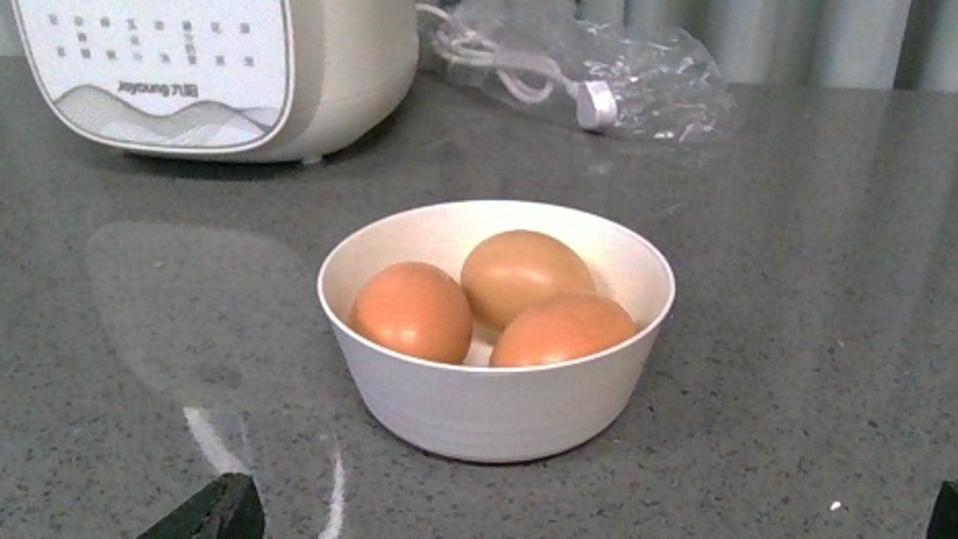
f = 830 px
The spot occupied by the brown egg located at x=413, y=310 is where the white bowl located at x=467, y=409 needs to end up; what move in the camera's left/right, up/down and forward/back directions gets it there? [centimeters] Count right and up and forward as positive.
(-1.9, 2.9, 2.9)

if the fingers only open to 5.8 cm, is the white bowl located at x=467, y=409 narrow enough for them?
No.

